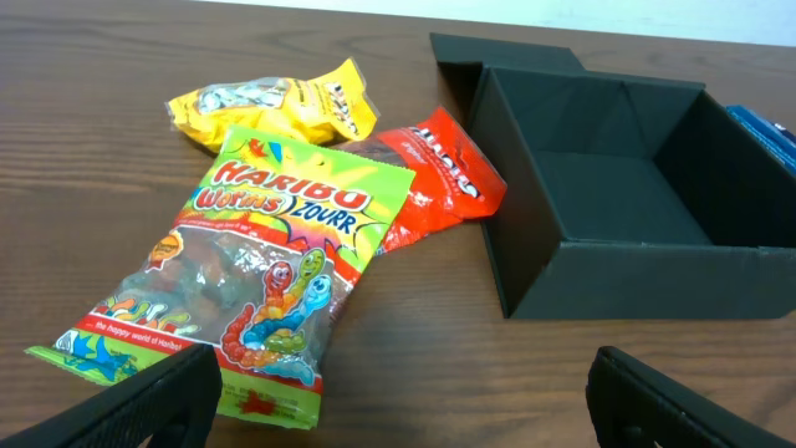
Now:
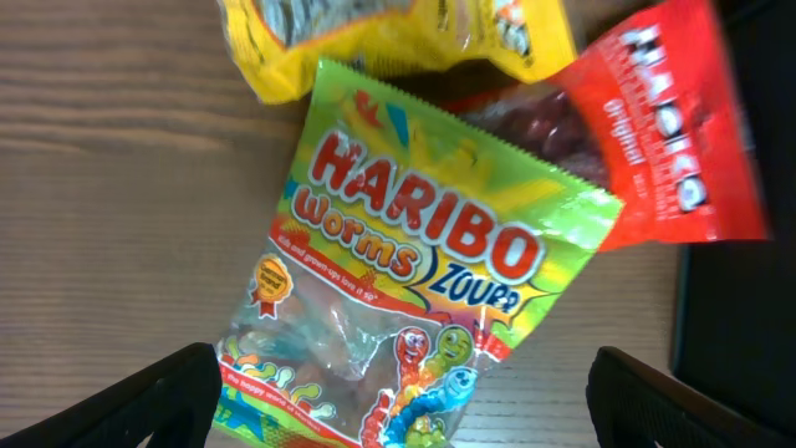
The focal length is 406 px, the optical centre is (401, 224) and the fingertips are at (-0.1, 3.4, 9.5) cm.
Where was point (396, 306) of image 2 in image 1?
[265, 233]
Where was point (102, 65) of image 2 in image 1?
[72, 150]
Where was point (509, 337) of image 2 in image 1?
[355, 260]
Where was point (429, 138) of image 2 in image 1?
[295, 155]
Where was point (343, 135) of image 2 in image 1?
[239, 161]
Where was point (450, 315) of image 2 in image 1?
[307, 240]
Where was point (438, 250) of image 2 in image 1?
[297, 197]
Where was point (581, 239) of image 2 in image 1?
[394, 191]
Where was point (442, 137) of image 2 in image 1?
[303, 153]
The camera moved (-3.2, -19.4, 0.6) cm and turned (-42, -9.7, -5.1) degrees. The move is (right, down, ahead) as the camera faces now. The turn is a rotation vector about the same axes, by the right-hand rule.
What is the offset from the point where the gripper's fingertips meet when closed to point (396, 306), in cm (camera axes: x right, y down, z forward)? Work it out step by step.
Match in image 1: (265, 233)
Lens distortion: small
Without the rotation = (265, 233) rotated by (42, 9.7, 5.1) degrees = (326, -131)
Disparity in y = -131 − 306 = -437 px
Pixels from centre = -131 − 224 = -355 px
Depth = (focal length × move down − pixels from centre × move ahead) / disparity = (406 × (-19.4) − (-355) × 0.6) / (-437) = (-7876.4 − (-213)) / (-437) = -7663.4 / (-437) = 17.5 cm
Right of the camera = (x − centre x) × depth / focal length = (396 − 401) × 17.5 / 406 = -0.2 cm
Down from the camera = (y − centre y) × depth / focal length = (306 − 224) × 17.5 / 406 = 3.5 cm
Offset = (right, down, depth) − fingertips = (-0.2, 3.5, 17.5) − (-0.1, 3.4, 9.5) = (-0.1, 0.1, 8.0) cm
If I closed now, would that point be between the fingertips? no
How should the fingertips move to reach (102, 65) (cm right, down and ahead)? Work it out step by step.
Match in image 1: (72, 150)
Lens distortion: small
Without the rotation = (72, 150) rotated by (42, 9.7, 5.1) degrees = (52, -296)
Disparity in y = -296 − 65 = -361 px
Pixels from centre = -296 − 224 = -520 px
Depth = (focal length × move down − pixels from centre × move ahead) / disparity = (406 × (-19.4) − (-520) × 0.6) / (-361) = (-7876.4 − (-312)) / (-361) = -7564.4 / (-361) = 21.0 cm
Right of the camera ≈ -15.7 cm
Down from the camera ≈ -8.4 cm
Offset = (right, down, depth) − fingertips = (-15.7, -8.4, 21.0) − (-0.1, 3.4, 9.5) = (-15.6, -11.8, 11.5) cm
If I closed now, would that point be between the fingertips? no
